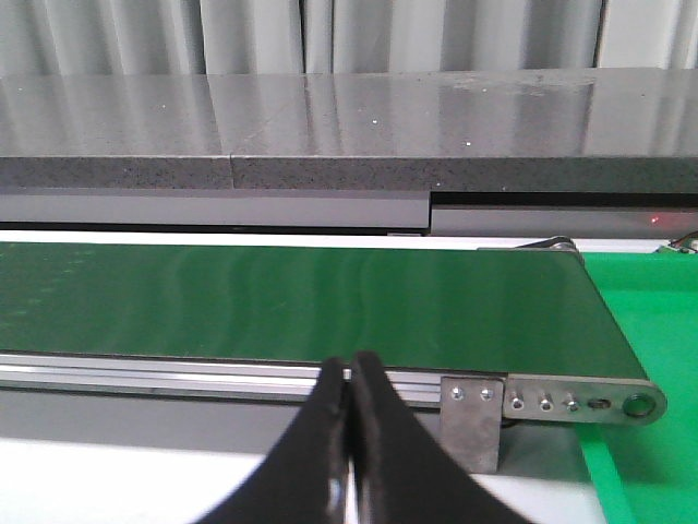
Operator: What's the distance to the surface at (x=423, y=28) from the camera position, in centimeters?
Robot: 100.8 cm
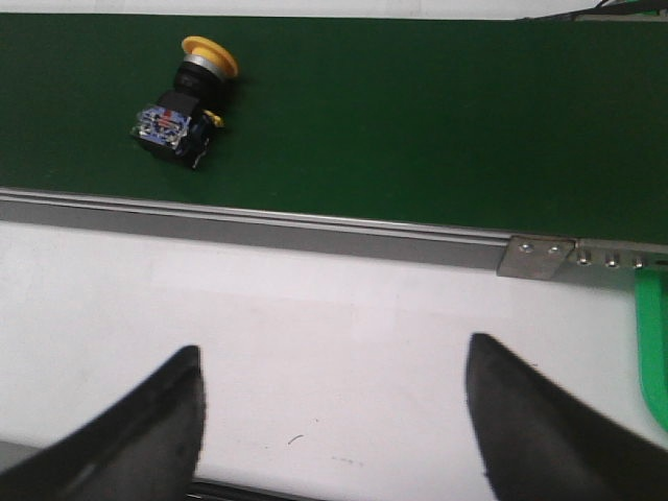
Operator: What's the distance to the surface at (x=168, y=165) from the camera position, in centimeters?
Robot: 33.2 cm
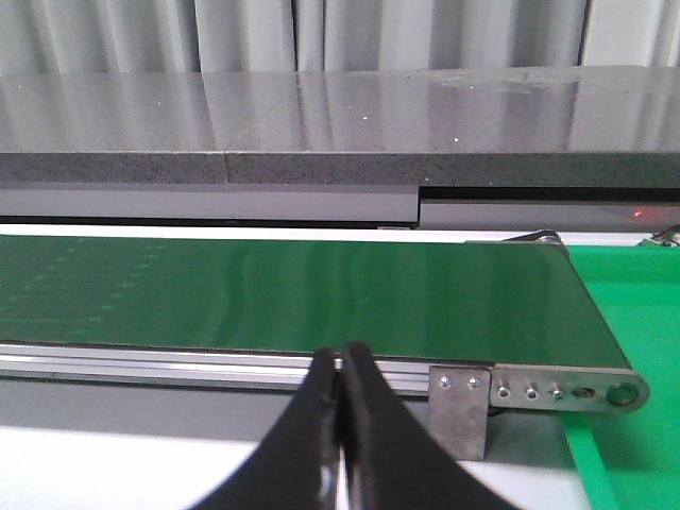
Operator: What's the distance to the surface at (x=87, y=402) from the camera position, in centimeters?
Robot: 37.2 cm
